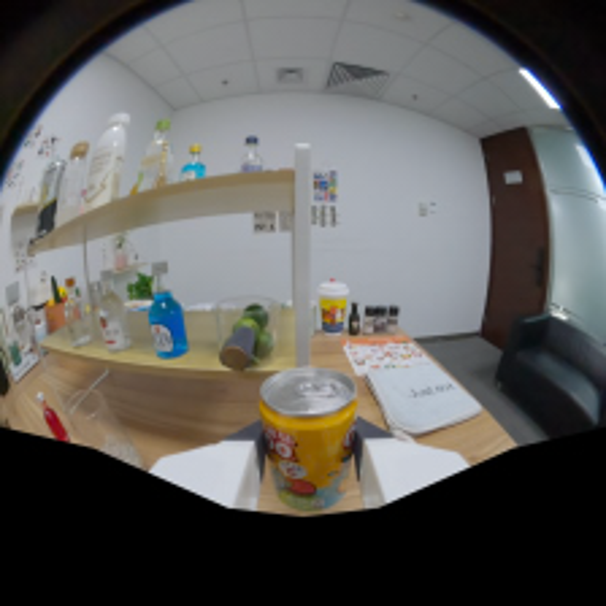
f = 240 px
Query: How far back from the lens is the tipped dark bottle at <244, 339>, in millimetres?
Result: The tipped dark bottle at <244, 339> sits 164 mm from the camera.
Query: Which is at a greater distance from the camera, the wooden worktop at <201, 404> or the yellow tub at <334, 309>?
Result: Looking at the wooden worktop at <201, 404> and the yellow tub at <334, 309>, the one further back is the yellow tub.
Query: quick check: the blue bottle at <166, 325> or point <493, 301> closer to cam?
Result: Of the blue bottle at <166, 325> and point <493, 301>, the camera is closer to the blue bottle at <166, 325>.
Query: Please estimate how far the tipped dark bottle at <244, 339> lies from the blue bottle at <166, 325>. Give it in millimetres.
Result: Straight-line distance, the tipped dark bottle at <244, 339> to the blue bottle at <166, 325>: 102 mm.
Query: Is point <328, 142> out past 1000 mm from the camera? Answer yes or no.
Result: yes
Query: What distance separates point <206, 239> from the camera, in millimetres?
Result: Point <206, 239> lies at roughly 1894 mm from the camera.
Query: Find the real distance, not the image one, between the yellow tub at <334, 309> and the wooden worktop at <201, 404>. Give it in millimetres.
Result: Between the yellow tub at <334, 309> and the wooden worktop at <201, 404>, the distance is 418 mm.
